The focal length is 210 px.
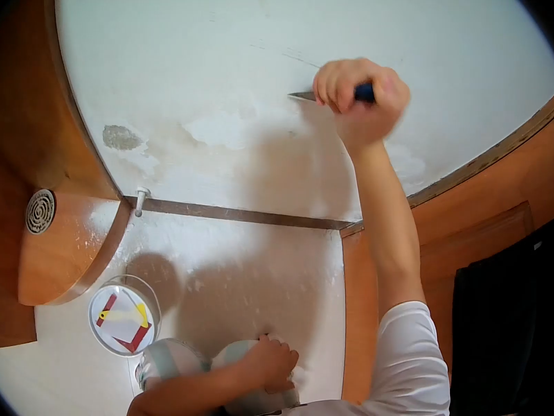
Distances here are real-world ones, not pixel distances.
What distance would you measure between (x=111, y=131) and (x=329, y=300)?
83.3cm

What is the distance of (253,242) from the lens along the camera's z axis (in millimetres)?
702

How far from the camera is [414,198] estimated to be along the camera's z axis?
0.532 meters

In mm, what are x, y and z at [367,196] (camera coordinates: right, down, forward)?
(100, -12, 221)

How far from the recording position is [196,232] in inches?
25.25

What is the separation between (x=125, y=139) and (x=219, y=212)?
15.23 inches

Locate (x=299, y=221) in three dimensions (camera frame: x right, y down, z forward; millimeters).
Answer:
(77, 45, 723)

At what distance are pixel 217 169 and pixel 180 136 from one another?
0.416ft

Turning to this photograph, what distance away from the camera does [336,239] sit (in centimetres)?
83.4

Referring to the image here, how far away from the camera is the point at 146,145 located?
1.025 ft

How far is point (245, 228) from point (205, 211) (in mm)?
151

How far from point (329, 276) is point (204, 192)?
55.1 cm

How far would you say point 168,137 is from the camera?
300mm

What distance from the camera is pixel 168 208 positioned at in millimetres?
597

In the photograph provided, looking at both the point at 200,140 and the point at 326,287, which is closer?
the point at 200,140

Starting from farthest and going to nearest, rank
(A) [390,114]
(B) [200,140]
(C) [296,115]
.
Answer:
1. (B) [200,140]
2. (C) [296,115]
3. (A) [390,114]

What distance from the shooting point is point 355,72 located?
11.8 cm

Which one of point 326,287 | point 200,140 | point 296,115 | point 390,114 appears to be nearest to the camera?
point 390,114

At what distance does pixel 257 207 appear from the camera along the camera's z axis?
2.034ft

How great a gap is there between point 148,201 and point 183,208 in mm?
117

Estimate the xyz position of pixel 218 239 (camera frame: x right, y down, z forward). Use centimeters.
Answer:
(-18.5, 10.1, 65.7)

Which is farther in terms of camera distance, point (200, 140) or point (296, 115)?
point (200, 140)
